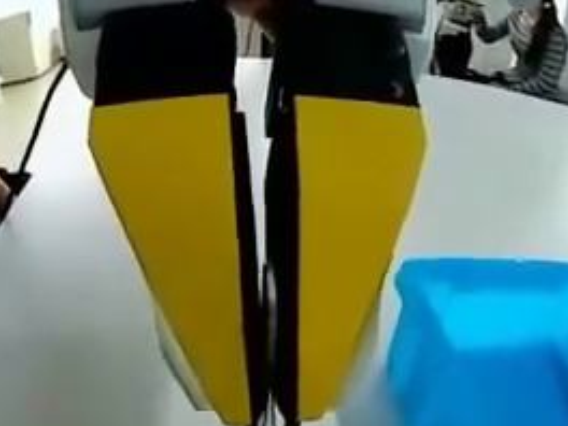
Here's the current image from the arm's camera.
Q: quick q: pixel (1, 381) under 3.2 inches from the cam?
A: No
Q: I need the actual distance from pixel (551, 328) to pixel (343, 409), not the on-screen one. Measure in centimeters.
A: Just about 12.4 centimeters.
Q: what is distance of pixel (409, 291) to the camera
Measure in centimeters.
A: Estimated at 16.7 centimeters.
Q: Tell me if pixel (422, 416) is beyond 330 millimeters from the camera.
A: No
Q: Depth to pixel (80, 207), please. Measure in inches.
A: 11.9 inches, roughly.
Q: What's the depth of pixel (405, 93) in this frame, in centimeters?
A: Roughly 7.0 centimeters.
